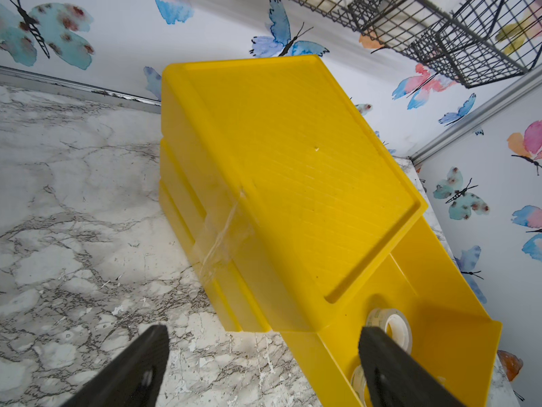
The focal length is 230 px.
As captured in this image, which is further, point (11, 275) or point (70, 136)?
point (70, 136)

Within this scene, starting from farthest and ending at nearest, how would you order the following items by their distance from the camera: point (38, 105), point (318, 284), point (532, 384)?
point (532, 384) > point (38, 105) > point (318, 284)

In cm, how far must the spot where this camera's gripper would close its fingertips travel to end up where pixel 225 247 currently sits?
11.0

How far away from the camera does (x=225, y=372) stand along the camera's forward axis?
0.964ft

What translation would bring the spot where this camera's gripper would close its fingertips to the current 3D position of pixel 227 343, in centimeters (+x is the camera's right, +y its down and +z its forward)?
(-5.7, 12.8, 21.4)

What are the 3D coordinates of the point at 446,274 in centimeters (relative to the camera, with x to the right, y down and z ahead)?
(19.1, 7.3, 25.3)

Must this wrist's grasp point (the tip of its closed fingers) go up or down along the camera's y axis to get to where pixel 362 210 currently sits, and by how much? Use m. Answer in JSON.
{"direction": "up", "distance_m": 0.046}

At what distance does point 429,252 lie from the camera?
25.6 centimetres

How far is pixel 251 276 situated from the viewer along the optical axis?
180 mm

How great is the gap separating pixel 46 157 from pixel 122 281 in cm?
19.3

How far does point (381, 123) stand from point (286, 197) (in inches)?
22.17

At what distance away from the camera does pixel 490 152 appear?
63.5cm

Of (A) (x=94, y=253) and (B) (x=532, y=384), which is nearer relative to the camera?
(A) (x=94, y=253)

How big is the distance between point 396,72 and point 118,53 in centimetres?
52.6

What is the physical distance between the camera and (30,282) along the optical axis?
24.6cm

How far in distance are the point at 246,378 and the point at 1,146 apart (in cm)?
42.9

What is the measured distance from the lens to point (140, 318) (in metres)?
0.277

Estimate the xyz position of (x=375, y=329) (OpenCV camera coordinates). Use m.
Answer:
(0.040, 0.046, 0.089)

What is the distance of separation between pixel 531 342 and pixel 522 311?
0.062 m

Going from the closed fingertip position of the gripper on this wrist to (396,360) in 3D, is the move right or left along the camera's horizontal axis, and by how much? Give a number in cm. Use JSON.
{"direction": "right", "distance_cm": 4.3}

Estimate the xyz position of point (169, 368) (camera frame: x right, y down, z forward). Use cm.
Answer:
(-12.4, 18.9, 27.0)

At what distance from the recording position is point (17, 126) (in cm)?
30.2

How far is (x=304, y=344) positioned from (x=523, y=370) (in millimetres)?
745

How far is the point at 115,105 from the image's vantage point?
1.237ft

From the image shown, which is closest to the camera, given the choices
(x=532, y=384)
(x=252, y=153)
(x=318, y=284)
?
(x=318, y=284)

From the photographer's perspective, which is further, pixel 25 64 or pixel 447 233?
pixel 447 233

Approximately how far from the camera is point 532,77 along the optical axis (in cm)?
56.4
